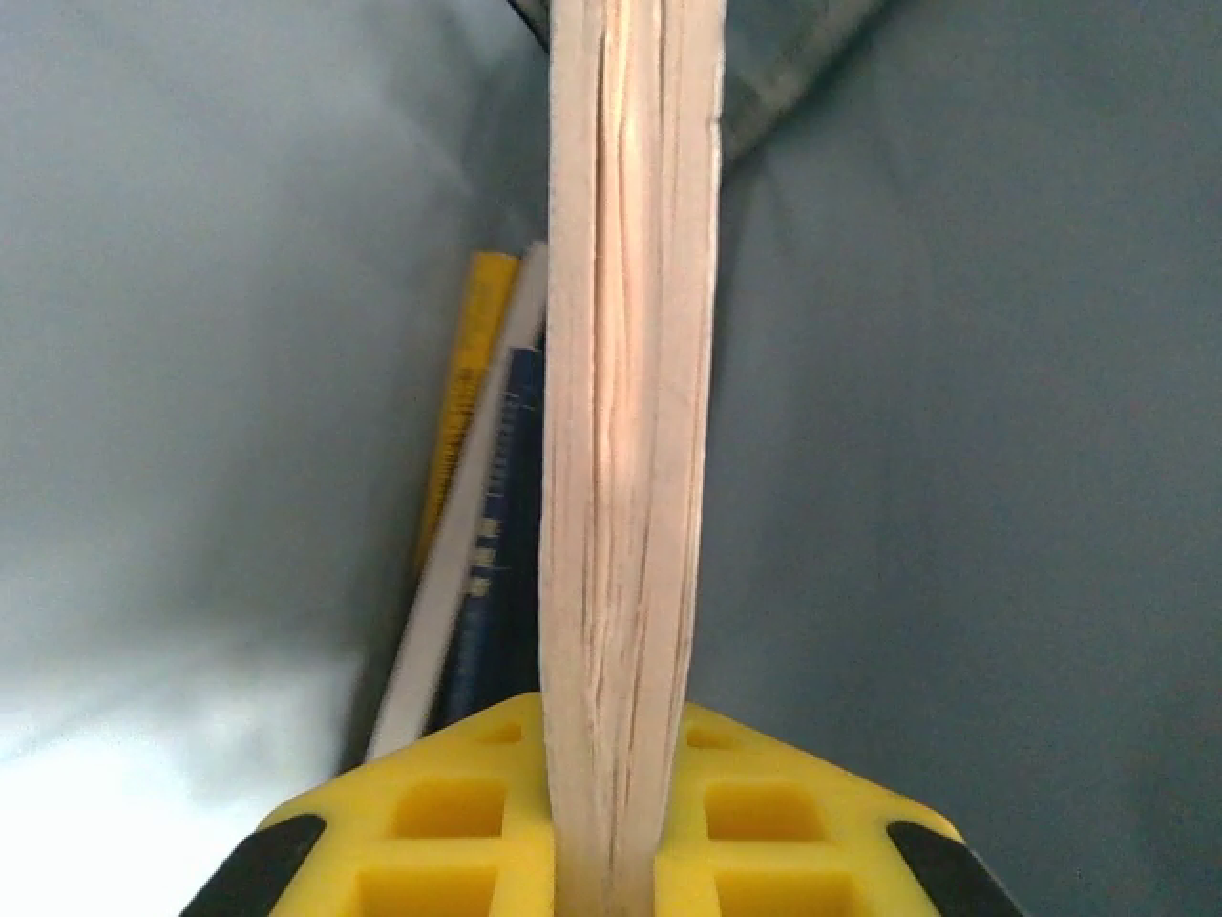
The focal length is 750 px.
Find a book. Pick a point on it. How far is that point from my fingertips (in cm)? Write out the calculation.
Where the fingertips would meet: pixel (604, 739), depth: about 9.4 cm
Book: pixel (634, 62), depth: about 5.9 cm
Forward = object depth - fingertip depth = 5.9 - 9.4 = -3.5 cm
Right of the fingertips: about 0.2 cm
Down from the fingertips: about -6.6 cm
Distance = sqrt(forward^2 + right^2 + down^2) = sqrt((-3.5)^2 + 0.2^2 + (-6.6)^2) = 7.5 cm
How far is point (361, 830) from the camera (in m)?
0.062
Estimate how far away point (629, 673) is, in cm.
6.3
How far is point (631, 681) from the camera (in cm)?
6.3
